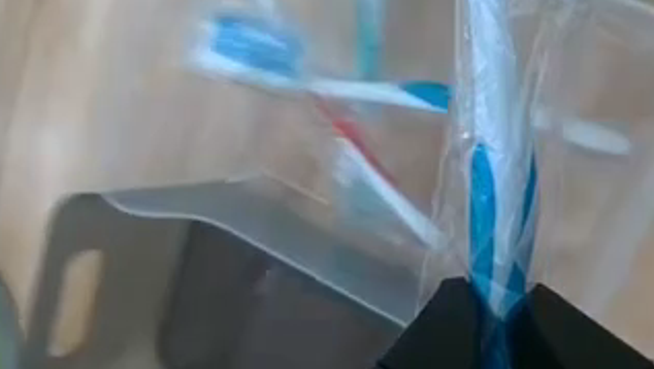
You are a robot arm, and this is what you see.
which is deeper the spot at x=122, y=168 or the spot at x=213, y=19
the spot at x=122, y=168
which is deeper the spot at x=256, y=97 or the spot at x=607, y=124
the spot at x=256, y=97
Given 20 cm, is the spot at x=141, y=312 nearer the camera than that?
no
